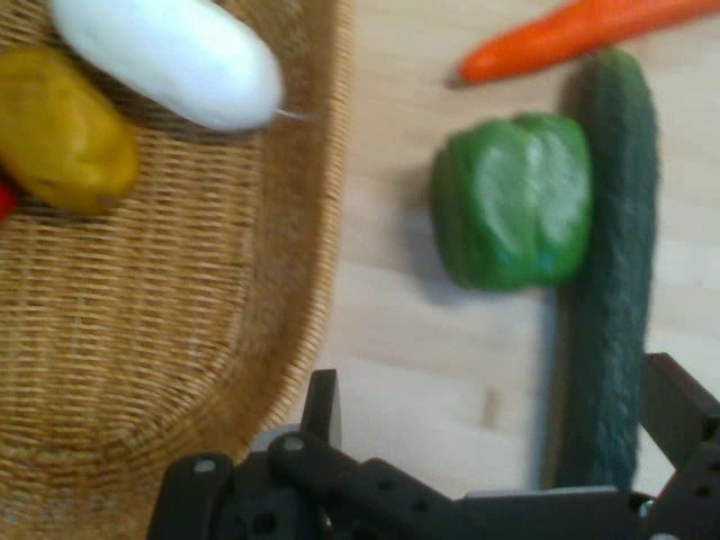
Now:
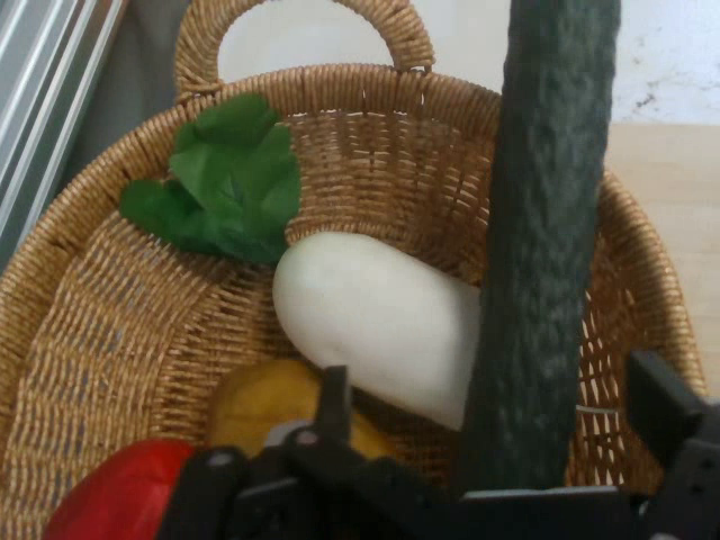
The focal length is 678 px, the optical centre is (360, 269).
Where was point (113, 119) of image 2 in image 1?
out of view
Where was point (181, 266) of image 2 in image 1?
out of view
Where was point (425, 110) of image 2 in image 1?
out of view
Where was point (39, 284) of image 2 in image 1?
out of view
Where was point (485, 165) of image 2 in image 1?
out of view
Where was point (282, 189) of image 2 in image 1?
out of view
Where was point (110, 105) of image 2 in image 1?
out of view
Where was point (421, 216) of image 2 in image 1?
out of view
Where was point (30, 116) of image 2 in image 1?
out of view
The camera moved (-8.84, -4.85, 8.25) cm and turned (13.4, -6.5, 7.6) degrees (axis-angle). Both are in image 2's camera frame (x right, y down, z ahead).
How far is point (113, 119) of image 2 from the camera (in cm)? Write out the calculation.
In image 1: out of view, so can't triangulate
Depth by eye ~ 45.8 cm
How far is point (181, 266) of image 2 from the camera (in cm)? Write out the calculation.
In image 1: out of view, so can't triangulate
Depth by eye ~ 33.3 cm
